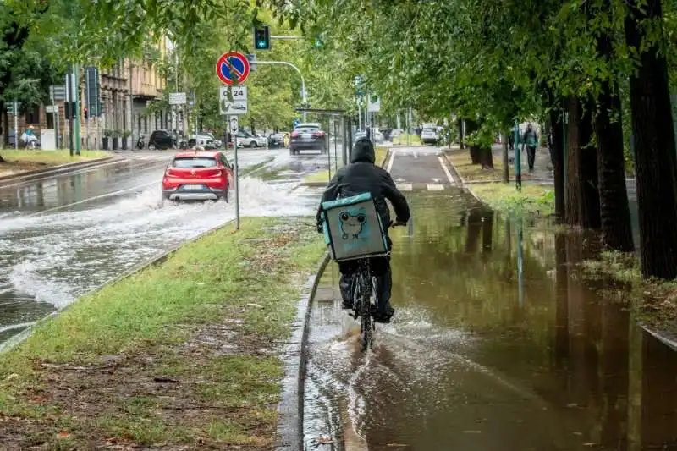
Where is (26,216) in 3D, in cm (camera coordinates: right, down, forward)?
(-715, -21, 2664)

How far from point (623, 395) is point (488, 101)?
16.1 m

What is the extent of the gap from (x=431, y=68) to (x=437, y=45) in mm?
5482

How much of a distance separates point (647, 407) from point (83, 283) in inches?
352

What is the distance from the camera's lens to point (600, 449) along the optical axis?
666 cm

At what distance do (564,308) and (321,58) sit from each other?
13.5 m

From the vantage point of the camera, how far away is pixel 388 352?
32.2 ft

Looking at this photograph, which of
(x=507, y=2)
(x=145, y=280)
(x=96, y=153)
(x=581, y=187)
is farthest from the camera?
(x=96, y=153)

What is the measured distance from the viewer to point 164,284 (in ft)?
43.9

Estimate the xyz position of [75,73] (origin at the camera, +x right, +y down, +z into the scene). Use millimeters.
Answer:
(-13094, -7591, 57875)

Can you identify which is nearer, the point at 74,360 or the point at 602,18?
the point at 74,360

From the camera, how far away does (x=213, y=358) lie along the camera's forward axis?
30.1ft

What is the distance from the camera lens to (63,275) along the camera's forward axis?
15.7 metres

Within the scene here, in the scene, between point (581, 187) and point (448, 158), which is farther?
point (448, 158)

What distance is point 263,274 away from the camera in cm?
1461

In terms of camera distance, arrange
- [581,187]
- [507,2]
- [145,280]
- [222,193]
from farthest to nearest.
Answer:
[222,193], [581,187], [145,280], [507,2]

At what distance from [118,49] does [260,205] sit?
2213 centimetres

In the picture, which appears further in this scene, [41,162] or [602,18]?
[41,162]

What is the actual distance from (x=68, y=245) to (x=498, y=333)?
36.1 ft

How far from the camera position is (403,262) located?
52.9 ft

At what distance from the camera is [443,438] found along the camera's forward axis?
7.00m

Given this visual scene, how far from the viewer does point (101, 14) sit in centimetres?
816

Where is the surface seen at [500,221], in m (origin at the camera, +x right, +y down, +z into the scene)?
(3.22, -0.08, 23.05)
